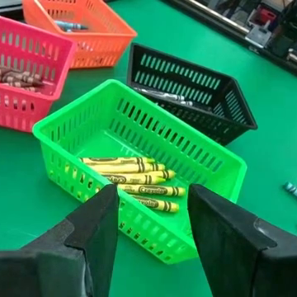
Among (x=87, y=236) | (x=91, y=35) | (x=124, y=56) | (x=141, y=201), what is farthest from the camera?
(x=124, y=56)

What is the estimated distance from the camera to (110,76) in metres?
0.36

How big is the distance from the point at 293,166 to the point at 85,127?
300mm

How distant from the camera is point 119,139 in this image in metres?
0.28

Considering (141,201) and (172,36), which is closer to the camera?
(141,201)

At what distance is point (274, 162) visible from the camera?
0.38 m

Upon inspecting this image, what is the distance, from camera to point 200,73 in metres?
0.38

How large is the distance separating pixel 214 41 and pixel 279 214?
0.45 metres

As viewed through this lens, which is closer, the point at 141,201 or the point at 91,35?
the point at 141,201

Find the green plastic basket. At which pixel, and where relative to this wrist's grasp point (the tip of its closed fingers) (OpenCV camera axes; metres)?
(223,167), offset (0.067, -0.002, 0.142)

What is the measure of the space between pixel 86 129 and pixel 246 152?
0.22m

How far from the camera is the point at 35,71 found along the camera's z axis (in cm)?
29.0

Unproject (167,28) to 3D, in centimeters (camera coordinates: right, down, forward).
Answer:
(3.8, -25.3, 56.7)

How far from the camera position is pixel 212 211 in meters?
0.08

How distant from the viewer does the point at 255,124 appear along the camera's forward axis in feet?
1.02

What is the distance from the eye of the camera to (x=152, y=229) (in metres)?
0.19

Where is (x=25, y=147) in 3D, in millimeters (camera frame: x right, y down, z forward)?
(-112, -1, 234)

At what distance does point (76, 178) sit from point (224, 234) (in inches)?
5.50
